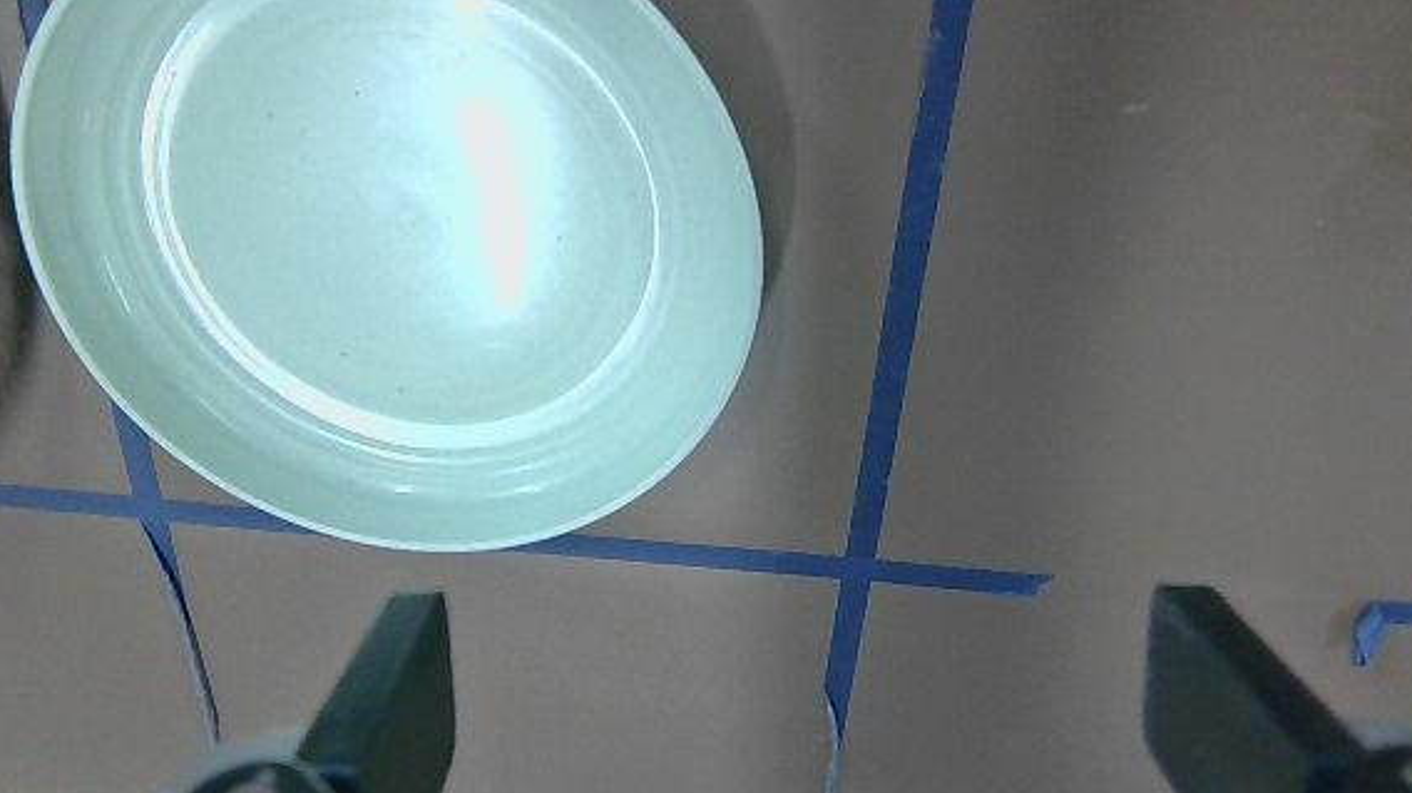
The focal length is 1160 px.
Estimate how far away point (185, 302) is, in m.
0.331
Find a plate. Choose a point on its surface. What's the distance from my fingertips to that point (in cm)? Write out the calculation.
Where the fingertips would meet: at (796, 615), depth ≈ 15.9 cm
Plate: at (386, 192), depth ≈ 31.6 cm
Forward = object depth - fingertip depth = 31.6 - 15.9 = 15.7 cm
Right of the fingertips ≈ -10.0 cm
Down from the fingertips ≈ -7.7 cm
Total distance = √(forward² + right² + down²) = √(15.7² + (-10.0)² + (-7.7)²) = 20.1 cm
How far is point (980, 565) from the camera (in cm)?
37.6
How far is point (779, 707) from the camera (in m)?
0.415
